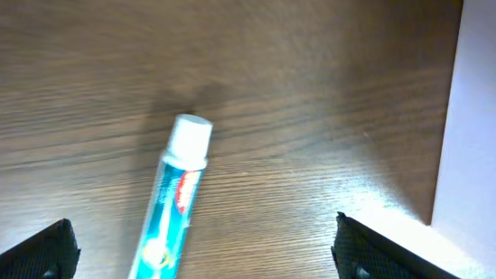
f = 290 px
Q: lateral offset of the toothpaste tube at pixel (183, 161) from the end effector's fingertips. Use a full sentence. Compared with the fingertips, the toothpaste tube sits off to the side by 0.011 m to the left.
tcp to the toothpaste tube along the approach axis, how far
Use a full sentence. The approach depth from the fingertips to the toothpaste tube is about 0.055 m.
